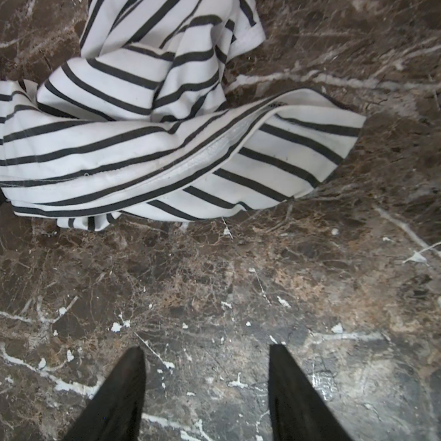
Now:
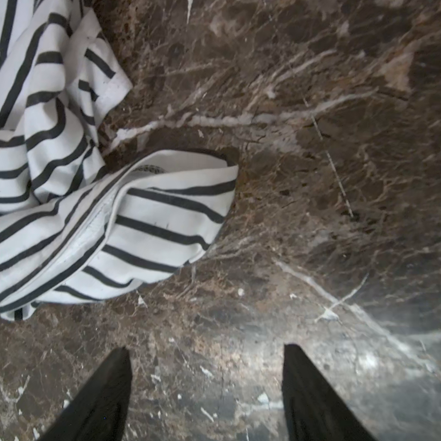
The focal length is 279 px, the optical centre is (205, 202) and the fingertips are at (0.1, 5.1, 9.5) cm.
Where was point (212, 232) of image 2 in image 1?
[326, 171]
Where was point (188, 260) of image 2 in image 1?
[295, 195]
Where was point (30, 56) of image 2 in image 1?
out of view
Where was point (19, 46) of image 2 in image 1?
out of view
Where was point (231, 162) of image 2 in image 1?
[355, 115]
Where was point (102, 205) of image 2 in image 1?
[229, 131]
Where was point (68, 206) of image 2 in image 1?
[191, 127]
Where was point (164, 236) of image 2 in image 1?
[282, 167]
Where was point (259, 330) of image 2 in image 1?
[346, 266]
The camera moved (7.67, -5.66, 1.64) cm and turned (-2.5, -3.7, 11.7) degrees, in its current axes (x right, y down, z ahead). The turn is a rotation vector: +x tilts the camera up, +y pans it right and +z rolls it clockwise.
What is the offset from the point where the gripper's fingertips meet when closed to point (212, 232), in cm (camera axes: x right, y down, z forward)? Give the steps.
Same point in image 1: (326, 171)
Lens distortion: small
Corrected for the turn = (326, 171) rotated by (2.5, 3.7, -11.7) degrees = (338, 131)
Disparity in x = 338 - 212 = 126 px
Pixels from centre = 338 - 205 = 133 px
Depth = (focal length * move right - pixels from centre * move ahead) / disparity = (279 * 7.67 - 133 * 1.64) / 126 = (2139.93 - 218.12) / 126 = 1921.81 / 126 = 15.3 cm
Right of the camera = (x - centre x) * depth / focal length = (212 - 205) * 15.3 / 279 = 0.4 cm
Down from the camera = (y - centre y) * depth / focal length = (232 - 202) * 15.3 / 279 = 1.6 cm
From the fingertips = (right, down, depth) - fingertips = (0.4, 1.6, 15.3) - (0.1, 5.1, 9.5) = (0.3, -3.5, 5.8) cm
Between the fingers? no
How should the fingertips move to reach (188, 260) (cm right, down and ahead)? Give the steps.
Same point in image 1: (295, 195)
Lens distortion: small
Corrected for the turn = (295, 195) rotated by (2.5, 3.7, -11.7) degrees = (311, 162)
Disparity in x = 311 - 188 = 123 px
Pixels from centre = 311 - 205 = 106 px
Depth = (focal length * move right - pixels from centre * move ahead) / disparity = (279 * 7.67 - 106 * 1.64) / 123 = (2139.93 - 173.84) / 123 = 1966.09 / 123 = 16.0 cm
Right of the camera: about -1.0 cm
Down from the camera: about 3.1 cm
From the fingertips = (right, down, depth) - fingertips = (-1.0, 3.1, 16.0) - (0.1, 5.1, 9.5) = (-1.1, -2.0, 6.5) cm
Between the fingers? no
